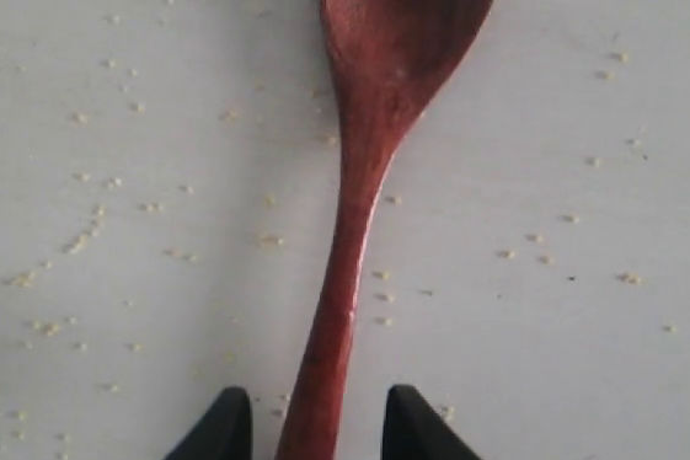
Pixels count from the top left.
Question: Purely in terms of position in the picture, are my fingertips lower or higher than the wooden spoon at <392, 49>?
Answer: lower

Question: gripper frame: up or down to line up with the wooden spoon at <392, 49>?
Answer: up

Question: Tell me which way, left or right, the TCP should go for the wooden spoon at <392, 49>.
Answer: right

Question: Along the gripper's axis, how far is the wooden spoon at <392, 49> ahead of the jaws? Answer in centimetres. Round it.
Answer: 5

